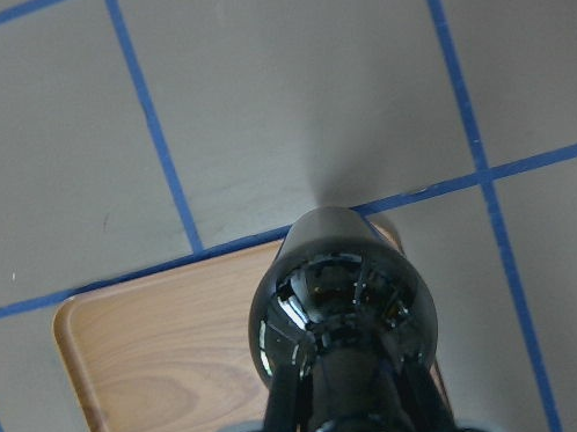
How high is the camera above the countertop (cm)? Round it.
44 cm.
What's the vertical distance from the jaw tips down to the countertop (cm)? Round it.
28 cm.
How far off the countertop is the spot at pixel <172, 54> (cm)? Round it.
0 cm.
